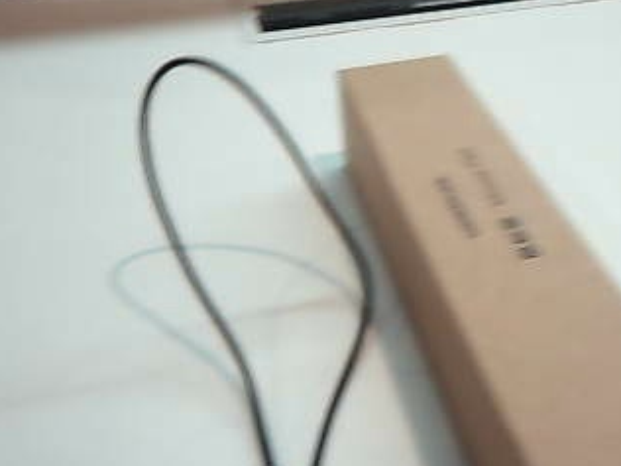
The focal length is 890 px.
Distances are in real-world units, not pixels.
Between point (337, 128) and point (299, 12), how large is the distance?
0.612ft

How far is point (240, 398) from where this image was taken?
38.9cm

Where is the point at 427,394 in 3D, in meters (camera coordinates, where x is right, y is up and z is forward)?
(0.050, -0.068, 0.382)

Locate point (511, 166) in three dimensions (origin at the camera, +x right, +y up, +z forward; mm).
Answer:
(92, 30, 399)

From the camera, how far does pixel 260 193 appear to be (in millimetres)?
510

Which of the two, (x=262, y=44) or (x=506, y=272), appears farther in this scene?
(x=262, y=44)

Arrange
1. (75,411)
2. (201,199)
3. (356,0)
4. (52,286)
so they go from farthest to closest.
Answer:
(356,0) → (201,199) → (52,286) → (75,411)

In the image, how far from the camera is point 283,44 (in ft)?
2.196

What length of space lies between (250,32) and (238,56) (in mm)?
43

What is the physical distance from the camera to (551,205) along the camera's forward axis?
373 millimetres

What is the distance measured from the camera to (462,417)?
343 mm

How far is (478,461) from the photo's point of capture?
334 millimetres

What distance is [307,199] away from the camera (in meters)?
0.504

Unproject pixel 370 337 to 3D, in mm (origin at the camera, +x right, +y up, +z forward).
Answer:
(28, -48, 413)

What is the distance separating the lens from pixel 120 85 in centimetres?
62.9

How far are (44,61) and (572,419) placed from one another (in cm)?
50.8

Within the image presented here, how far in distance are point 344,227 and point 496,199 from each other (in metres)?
0.116

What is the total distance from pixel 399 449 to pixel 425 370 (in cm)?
4.4

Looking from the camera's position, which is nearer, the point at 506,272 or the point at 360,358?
the point at 506,272

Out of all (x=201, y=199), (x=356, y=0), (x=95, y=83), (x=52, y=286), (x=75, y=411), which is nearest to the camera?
(x=75, y=411)

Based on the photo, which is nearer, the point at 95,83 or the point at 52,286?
the point at 52,286

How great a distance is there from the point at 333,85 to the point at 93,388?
0.954 ft

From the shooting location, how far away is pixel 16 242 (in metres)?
0.489
